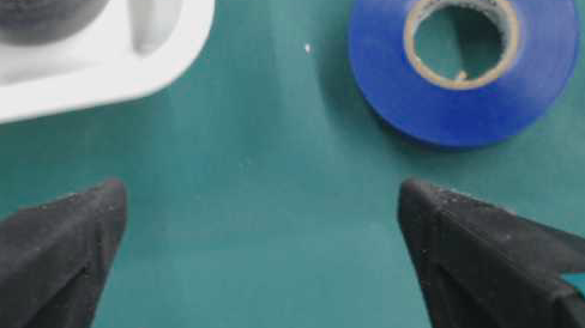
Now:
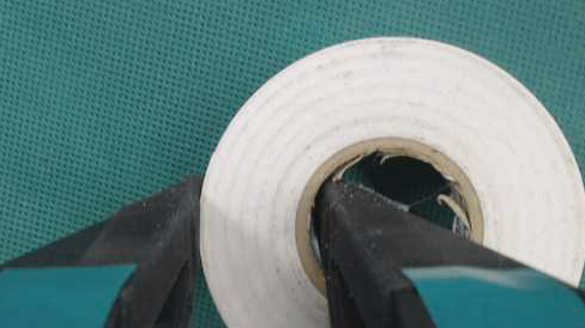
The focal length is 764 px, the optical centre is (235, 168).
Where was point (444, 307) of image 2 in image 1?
on the gripper
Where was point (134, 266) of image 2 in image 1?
on the gripper
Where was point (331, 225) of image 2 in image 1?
on the gripper
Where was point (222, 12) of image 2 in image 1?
out of view
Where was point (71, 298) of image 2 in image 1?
on the gripper
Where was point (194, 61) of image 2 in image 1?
out of view
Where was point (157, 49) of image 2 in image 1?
out of view
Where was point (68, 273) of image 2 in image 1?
on the gripper
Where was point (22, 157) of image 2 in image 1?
out of view
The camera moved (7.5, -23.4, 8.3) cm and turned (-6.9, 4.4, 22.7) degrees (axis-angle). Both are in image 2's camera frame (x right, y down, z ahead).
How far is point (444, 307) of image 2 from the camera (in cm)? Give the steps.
Match in image 1: it moves with the camera, so can't triangulate
Depth: about 8.3 cm
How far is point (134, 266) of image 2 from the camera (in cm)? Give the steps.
Match in image 1: it moves with the camera, so can't triangulate
Depth: about 10.1 cm
